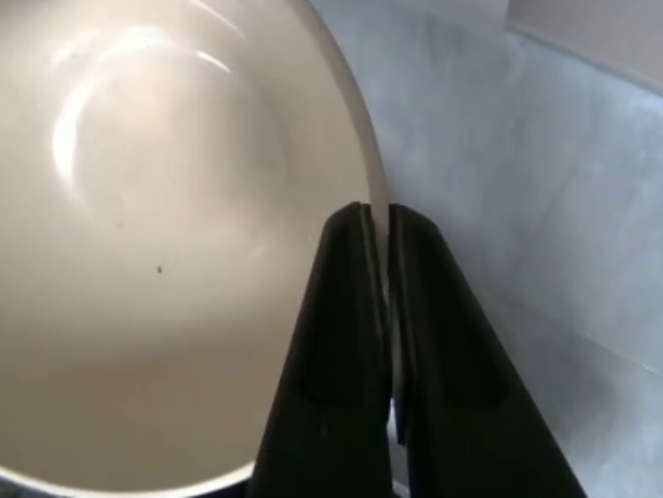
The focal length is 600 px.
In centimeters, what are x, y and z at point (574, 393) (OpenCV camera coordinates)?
(27.8, 16.5, 67.6)

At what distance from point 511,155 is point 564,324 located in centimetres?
20.1

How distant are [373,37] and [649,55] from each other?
30.2 centimetres

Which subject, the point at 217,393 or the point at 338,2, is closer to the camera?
the point at 217,393

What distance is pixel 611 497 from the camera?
677 millimetres

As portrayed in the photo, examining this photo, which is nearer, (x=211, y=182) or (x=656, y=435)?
(x=211, y=182)

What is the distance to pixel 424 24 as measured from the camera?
0.69 metres

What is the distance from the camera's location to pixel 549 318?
2.217 feet

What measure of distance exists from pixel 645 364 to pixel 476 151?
301mm

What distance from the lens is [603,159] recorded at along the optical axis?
650 millimetres

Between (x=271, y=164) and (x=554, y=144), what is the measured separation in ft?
1.88

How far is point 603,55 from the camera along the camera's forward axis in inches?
21.17

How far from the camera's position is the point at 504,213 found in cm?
67.9

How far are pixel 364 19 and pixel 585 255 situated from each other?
375 millimetres

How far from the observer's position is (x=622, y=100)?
643mm

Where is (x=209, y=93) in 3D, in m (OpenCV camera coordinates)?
(-0.033, -0.043, 0.163)

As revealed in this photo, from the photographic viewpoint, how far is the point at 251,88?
15.6 cm

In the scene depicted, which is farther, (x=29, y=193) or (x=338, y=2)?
(x=338, y=2)

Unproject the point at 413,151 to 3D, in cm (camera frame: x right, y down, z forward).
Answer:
(9.7, -11.5, 69.9)

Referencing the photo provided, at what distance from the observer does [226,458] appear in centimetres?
13.7

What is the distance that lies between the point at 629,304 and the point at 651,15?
0.995ft
